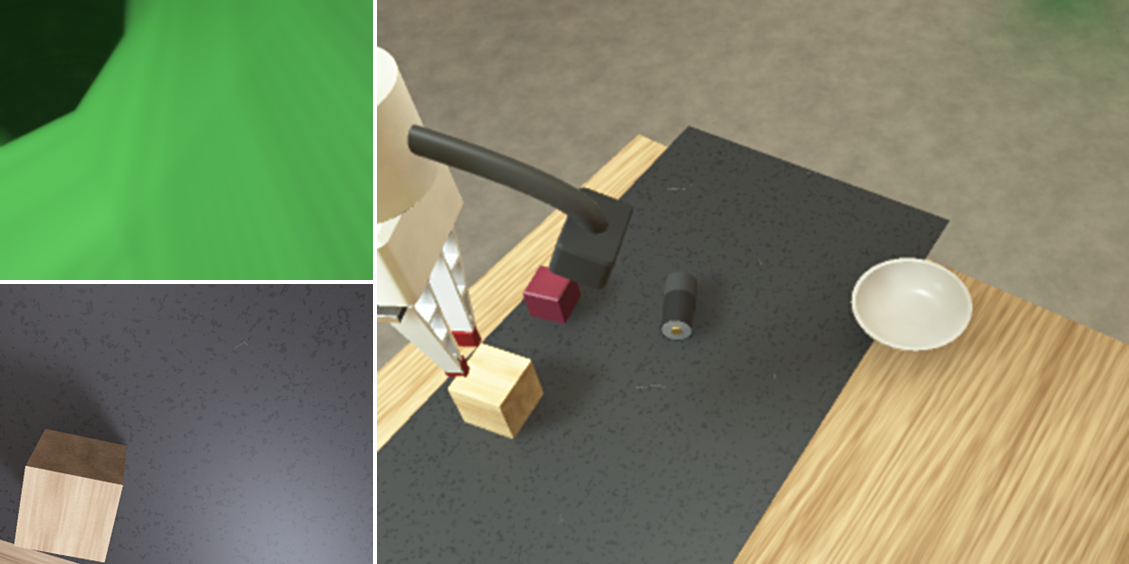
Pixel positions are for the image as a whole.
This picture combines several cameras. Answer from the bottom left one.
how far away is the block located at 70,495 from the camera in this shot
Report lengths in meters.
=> 0.206
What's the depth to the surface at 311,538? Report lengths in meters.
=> 0.276
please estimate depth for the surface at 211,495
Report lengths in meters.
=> 0.261
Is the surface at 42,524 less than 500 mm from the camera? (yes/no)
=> yes
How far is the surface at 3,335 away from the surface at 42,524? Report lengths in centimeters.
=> 9.1
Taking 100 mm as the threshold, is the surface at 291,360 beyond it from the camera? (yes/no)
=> yes
